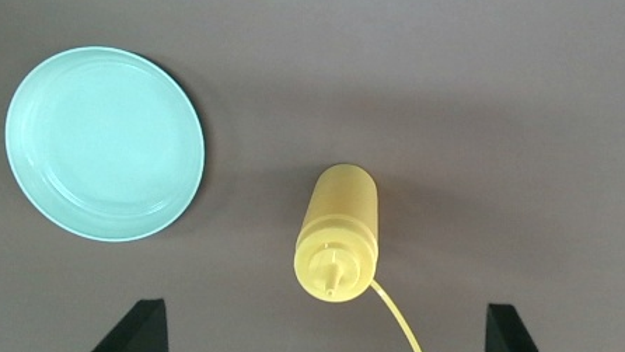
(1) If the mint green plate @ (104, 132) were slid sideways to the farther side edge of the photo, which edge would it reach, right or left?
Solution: right
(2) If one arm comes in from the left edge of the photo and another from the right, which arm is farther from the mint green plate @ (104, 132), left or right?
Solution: right
